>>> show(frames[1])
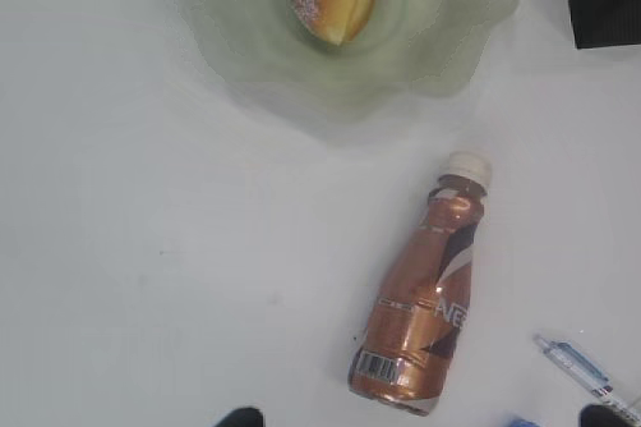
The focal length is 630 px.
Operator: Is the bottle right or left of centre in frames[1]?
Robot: Right
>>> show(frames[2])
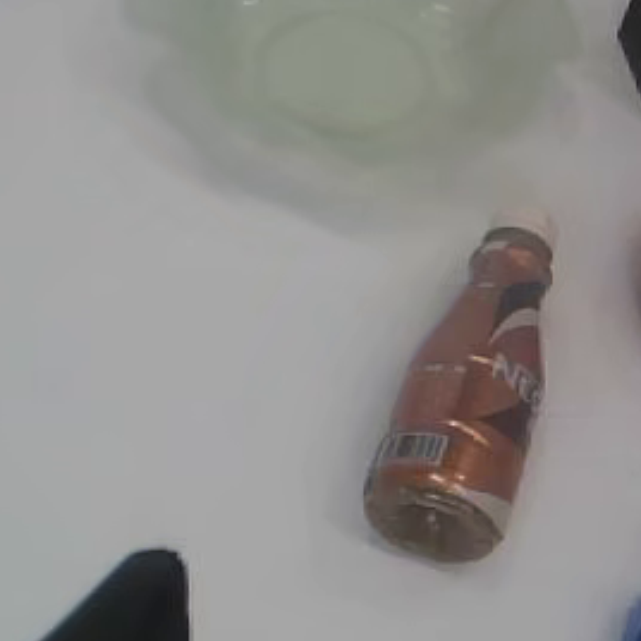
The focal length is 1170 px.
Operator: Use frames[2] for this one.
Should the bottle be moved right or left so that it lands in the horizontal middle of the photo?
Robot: Left
